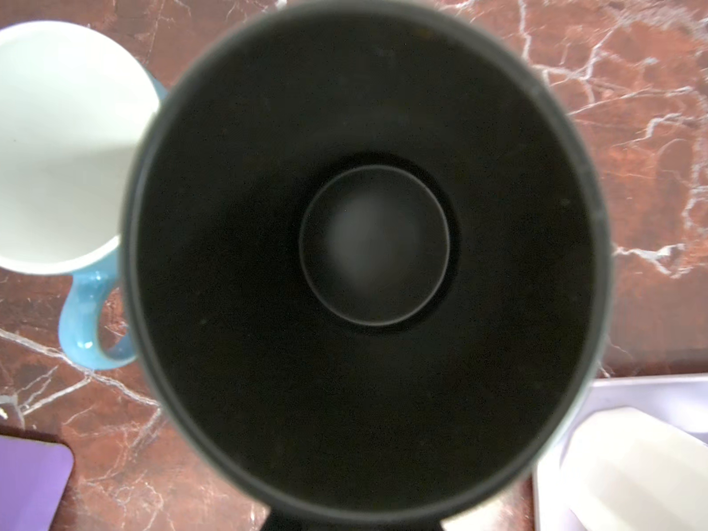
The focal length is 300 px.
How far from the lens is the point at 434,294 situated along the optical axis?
0.441 feet

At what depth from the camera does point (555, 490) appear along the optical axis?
20.2 centimetres

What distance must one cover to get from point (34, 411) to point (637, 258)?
428 millimetres

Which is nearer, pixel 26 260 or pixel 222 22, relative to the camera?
pixel 26 260

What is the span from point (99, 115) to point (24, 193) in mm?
45

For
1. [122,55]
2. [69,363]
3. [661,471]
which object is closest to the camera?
[122,55]

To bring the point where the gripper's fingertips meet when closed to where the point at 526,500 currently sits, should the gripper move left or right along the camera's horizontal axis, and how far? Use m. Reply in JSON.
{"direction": "right", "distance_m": 0.119}

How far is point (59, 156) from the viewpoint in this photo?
139 millimetres

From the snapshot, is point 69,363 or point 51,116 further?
point 69,363

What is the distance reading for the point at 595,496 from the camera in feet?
0.57

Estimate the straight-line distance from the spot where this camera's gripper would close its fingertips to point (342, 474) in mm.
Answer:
33

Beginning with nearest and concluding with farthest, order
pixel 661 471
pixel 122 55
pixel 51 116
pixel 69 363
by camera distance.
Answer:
pixel 122 55, pixel 51 116, pixel 661 471, pixel 69 363

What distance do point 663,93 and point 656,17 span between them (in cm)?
5.2

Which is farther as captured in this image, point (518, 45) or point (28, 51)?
point (518, 45)

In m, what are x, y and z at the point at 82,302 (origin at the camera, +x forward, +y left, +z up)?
(0.118, 0.108, -0.014)

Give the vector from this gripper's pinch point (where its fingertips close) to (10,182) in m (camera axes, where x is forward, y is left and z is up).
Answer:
(0.026, 0.139, 0.082)

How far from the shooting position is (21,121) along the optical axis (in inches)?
4.65

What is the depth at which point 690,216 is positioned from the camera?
0.694 feet

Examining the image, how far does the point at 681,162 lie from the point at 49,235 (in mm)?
372

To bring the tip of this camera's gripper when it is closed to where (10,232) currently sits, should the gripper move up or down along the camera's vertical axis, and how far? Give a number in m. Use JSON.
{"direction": "up", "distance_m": 0.062}

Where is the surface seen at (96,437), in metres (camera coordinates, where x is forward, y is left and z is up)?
(0.202, 0.174, -0.109)

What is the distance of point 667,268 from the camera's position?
0.691ft

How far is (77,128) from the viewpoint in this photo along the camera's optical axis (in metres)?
0.14

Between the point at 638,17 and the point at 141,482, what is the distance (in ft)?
1.52

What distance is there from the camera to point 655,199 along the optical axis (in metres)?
0.21

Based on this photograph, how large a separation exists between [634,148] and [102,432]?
0.41m

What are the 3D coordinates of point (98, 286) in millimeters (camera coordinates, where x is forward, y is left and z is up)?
(120, 103, -8)
